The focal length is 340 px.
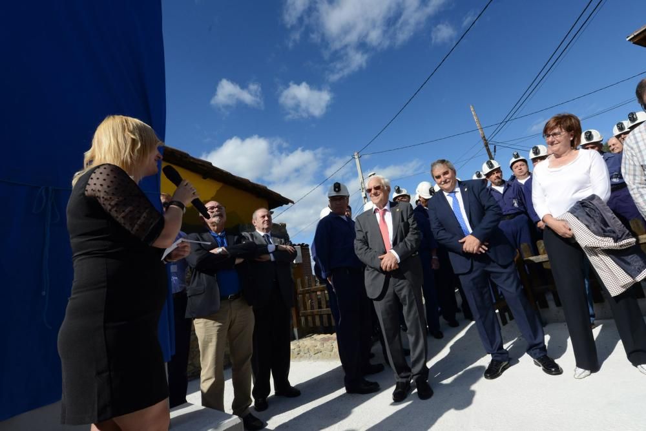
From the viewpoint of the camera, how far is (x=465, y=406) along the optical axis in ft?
8.46

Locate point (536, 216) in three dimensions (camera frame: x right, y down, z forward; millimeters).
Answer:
(2607, 16, 4109)

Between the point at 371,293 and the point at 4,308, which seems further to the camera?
the point at 371,293

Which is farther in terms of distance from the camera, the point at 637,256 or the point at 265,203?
the point at 265,203

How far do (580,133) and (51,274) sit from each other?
160 inches

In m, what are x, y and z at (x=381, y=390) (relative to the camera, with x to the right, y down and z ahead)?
(0.58, 1.73, 3.33)

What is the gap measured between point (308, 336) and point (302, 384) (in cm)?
296

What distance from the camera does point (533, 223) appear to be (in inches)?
199

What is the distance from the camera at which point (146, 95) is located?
2.62 metres

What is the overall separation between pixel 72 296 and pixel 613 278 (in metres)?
3.45

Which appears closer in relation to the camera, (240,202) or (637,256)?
(637,256)

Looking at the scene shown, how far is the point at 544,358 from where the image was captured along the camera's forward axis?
2.93 metres

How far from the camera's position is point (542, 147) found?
6.02m

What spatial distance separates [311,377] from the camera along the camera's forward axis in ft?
14.3

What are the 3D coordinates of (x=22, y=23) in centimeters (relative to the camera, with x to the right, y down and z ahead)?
(-181, -116, 203)

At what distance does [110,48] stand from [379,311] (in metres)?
3.09

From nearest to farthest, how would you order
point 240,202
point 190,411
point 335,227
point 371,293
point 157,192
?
point 190,411 → point 157,192 → point 371,293 → point 335,227 → point 240,202

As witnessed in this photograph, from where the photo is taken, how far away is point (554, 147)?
9.48ft

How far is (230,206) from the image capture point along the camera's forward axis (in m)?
8.34

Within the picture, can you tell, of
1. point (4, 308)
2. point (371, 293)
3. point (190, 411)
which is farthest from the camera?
point (371, 293)

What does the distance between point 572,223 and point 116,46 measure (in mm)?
3733

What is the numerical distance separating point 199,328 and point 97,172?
2.03m

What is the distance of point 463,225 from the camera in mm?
3396
